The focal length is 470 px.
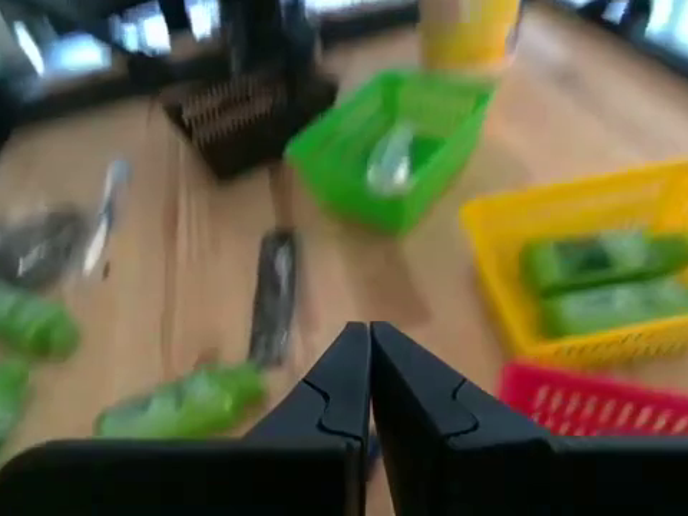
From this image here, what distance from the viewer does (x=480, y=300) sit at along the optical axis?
31.0 centimetres

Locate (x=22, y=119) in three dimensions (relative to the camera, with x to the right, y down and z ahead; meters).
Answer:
(-0.419, -0.180, 0.589)

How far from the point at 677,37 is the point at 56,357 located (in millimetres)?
644

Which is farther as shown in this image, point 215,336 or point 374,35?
point 374,35

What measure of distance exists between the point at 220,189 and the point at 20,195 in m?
0.235

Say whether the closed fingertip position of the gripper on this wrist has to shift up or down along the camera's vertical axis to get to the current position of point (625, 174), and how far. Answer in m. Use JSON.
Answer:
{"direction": "up", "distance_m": 0.070}

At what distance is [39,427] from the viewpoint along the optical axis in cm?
28.9

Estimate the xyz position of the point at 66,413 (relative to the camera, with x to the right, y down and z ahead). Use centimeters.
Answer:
(-17.9, 10.0, 29.3)

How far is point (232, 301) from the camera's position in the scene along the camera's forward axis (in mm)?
340

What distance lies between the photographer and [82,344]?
331 mm

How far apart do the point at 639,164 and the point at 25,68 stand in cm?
73.7

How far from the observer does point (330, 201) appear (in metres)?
0.381

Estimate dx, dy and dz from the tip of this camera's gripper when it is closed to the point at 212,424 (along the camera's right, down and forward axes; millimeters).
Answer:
(-81, 76, 151)

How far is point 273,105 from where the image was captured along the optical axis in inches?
20.21

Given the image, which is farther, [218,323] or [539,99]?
[539,99]

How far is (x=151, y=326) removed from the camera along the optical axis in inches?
13.17

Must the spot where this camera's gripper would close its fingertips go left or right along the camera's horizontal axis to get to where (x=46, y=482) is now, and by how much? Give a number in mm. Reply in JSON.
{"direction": "left", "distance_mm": 30}

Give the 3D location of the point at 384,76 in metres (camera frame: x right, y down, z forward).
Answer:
(0.037, -0.168, 0.434)

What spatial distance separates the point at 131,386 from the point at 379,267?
18.7 centimetres

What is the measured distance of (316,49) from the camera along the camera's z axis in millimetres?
605

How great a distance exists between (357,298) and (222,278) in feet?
0.355

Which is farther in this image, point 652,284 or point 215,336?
point 215,336

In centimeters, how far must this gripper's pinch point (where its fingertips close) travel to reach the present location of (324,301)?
22.0

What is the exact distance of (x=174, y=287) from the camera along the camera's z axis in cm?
35.8

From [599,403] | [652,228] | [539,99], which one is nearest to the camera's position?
[599,403]

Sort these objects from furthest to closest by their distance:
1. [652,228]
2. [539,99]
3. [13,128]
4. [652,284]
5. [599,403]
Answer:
[13,128] > [539,99] > [652,228] > [652,284] > [599,403]

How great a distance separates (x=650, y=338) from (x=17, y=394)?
373mm
